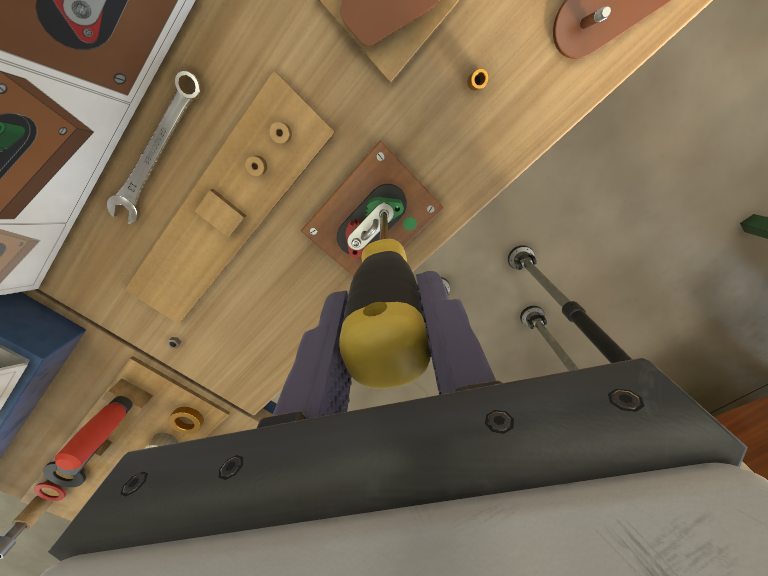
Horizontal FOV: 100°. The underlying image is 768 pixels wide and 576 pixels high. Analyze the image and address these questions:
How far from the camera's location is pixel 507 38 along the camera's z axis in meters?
0.275

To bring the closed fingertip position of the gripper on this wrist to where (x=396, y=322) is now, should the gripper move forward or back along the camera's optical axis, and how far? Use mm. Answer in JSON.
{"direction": "back", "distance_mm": 47}

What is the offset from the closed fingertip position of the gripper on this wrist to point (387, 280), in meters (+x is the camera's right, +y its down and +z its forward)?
(0.001, -0.009, -0.021)

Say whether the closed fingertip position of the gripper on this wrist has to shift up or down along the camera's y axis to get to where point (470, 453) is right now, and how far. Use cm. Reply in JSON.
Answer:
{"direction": "down", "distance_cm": 2.1}

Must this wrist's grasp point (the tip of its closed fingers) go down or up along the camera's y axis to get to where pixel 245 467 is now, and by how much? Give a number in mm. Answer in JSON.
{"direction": "down", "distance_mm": 28}

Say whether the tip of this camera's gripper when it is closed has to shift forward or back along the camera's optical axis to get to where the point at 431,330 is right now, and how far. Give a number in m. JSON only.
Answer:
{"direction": "back", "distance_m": 0.047}

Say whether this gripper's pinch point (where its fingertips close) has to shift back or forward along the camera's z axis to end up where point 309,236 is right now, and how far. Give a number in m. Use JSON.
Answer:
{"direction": "forward", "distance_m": 0.182}

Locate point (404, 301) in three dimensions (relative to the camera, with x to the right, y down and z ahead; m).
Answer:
(0.007, 0.005, 0.116)

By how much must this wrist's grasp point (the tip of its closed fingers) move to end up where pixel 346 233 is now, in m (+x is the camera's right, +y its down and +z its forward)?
(-0.037, -0.058, 0.158)

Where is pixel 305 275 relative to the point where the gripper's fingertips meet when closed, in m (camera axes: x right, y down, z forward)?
(-0.093, -0.020, 0.222)

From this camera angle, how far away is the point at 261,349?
1.388ft

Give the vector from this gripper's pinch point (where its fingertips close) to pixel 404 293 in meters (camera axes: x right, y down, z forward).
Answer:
(0.007, -0.004, -0.030)

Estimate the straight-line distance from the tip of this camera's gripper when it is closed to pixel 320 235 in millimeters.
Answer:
203

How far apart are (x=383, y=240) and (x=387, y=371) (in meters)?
0.095

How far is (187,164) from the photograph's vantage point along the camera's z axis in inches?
12.61

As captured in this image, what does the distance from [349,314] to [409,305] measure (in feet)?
0.073

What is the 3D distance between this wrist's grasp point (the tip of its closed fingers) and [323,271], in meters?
0.233

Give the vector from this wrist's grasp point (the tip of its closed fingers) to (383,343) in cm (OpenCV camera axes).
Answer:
(-0.1, 1.2, -4.9)

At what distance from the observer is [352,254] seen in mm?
321
